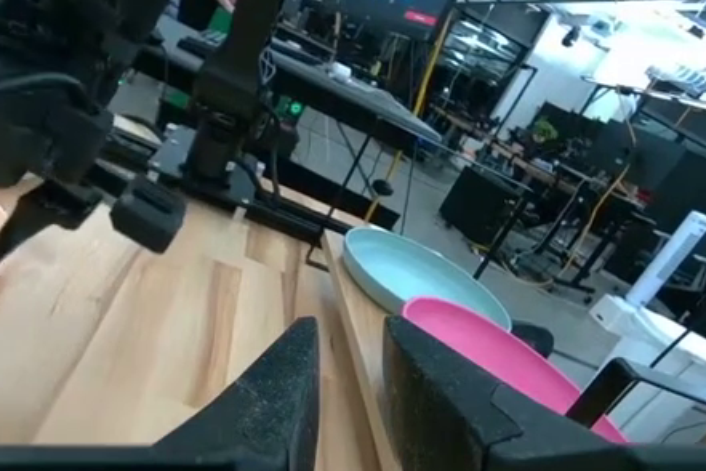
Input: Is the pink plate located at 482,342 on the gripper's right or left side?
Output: Right
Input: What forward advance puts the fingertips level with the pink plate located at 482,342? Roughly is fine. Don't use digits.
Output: Twenty-five centimetres
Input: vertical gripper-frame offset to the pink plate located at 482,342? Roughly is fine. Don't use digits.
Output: Down by sixteen centimetres
